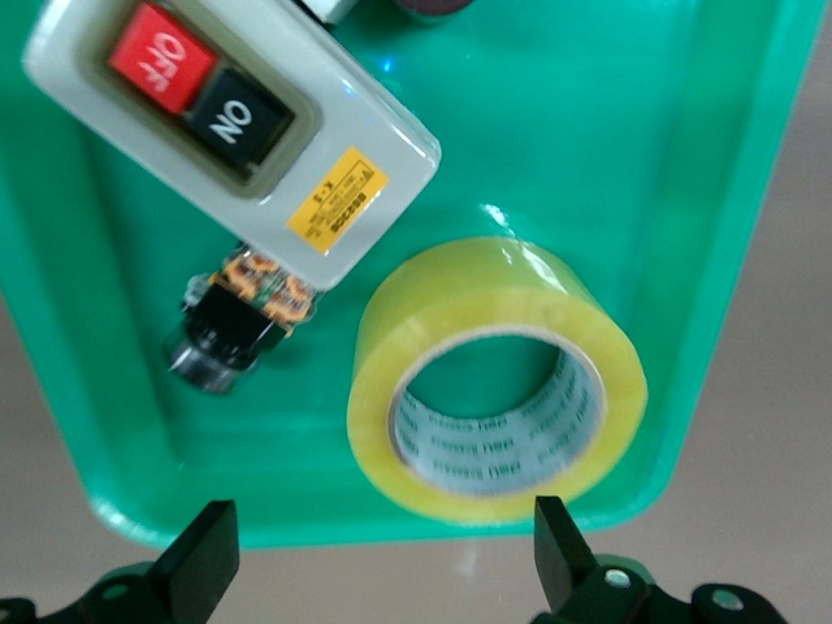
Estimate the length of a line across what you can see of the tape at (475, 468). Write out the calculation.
True span ≈ 11.8 cm
Edges: (389, 278), (572, 497)
Span in pixels = √((572 − 389)² + (497 − 278)²) = 285 px
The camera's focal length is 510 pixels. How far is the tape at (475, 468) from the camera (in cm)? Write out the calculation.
Depth = focal length × true span / span in pixels = 510 × 11.8 / 285 = 21.1 cm
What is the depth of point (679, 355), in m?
0.207
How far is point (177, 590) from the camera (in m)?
0.114
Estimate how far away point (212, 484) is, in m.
0.245
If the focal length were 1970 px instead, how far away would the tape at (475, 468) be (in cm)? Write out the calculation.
Depth = focal length × true span / span in pixels = 1970 × 11.8 / 285 = 81.6 cm
